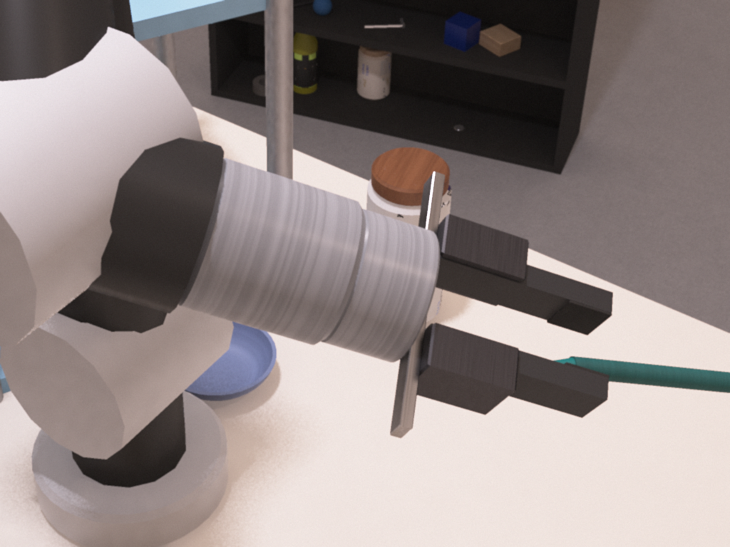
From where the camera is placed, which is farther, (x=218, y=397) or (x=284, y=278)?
(x=218, y=397)

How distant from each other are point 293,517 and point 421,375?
34.9 cm

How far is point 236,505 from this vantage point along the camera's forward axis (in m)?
0.93

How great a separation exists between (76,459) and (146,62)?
0.40m

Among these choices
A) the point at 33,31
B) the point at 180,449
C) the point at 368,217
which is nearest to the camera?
the point at 33,31

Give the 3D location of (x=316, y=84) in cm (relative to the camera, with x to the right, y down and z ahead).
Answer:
(-10.6, -41.7, 303.3)

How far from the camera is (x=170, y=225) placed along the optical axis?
0.56m

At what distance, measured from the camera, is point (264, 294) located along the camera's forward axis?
1.893ft

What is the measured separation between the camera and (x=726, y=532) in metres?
0.92

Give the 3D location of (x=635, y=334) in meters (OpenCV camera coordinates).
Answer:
(0.211, 0.048, 1.076)

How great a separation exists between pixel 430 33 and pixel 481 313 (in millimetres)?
1825

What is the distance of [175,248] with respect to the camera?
0.56 meters

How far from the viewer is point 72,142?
53.8 centimetres

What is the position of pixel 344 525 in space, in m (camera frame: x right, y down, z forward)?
(-0.014, 0.168, 0.917)

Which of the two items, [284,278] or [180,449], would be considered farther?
[180,449]

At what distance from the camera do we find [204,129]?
1279mm

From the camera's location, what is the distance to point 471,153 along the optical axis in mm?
2887

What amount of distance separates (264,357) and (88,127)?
1.624ft

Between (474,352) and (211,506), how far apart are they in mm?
363

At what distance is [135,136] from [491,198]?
223.9 cm

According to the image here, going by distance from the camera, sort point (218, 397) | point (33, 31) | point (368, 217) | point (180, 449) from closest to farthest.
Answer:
point (33, 31)
point (368, 217)
point (180, 449)
point (218, 397)

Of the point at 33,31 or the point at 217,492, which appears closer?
the point at 33,31

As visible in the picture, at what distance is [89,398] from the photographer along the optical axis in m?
0.81
